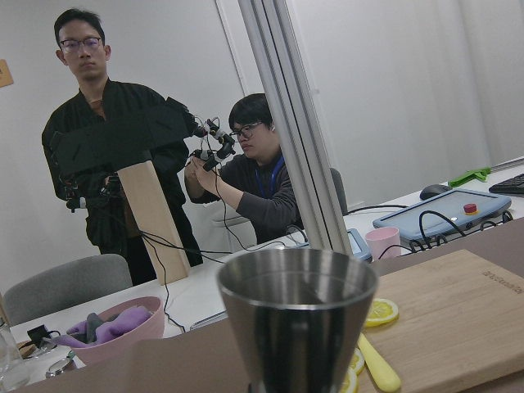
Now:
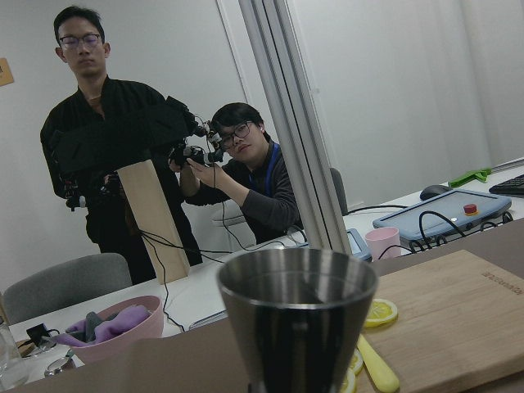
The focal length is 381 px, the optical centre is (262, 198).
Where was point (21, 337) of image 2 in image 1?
[22, 339]
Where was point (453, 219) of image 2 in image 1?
[453, 219]
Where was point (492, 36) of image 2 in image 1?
[491, 36]
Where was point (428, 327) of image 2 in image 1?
[429, 326]
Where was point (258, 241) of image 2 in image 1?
[259, 242]
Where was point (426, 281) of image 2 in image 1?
[427, 280]
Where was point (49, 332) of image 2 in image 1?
[50, 334]
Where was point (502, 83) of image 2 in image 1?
[501, 83]
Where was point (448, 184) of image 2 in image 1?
[447, 184]
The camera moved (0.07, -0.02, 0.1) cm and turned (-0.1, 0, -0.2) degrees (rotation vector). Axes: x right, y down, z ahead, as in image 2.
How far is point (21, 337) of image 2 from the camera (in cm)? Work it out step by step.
Match in image 1: (22, 339)
Lens distortion: small
Without the rotation = (22, 339) rotated by (0.1, 0, 0.2) degrees = (22, 337)
Shift in x = 22 − 21 = 1 px, too small to triangulate
Estimated depth ≈ 116.1 cm
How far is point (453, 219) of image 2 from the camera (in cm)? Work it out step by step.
Match in image 1: (453, 219)
Lens distortion: small
Without the rotation = (453, 219) rotated by (0.1, 0, 0.2) degrees = (453, 219)
Shift in x = 453 − 453 = 0 px, too small to triangulate
Estimated depth ≈ 93.7 cm
